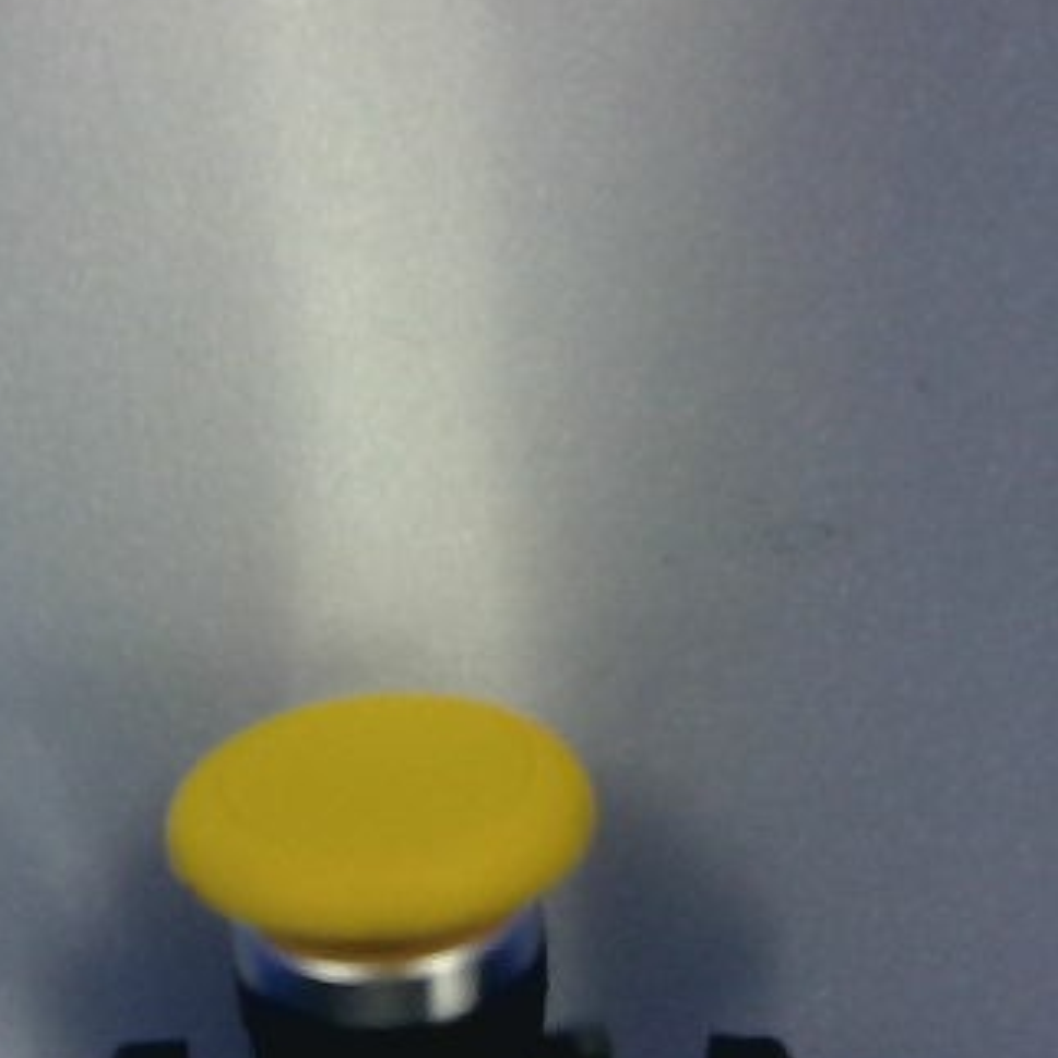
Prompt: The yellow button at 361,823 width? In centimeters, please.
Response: 4.0 cm.

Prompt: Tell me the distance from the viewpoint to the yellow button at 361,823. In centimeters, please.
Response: 13.9 cm.

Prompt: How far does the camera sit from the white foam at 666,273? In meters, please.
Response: 0.150 m.

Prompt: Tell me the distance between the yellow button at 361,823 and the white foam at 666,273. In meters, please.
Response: 0.061 m.

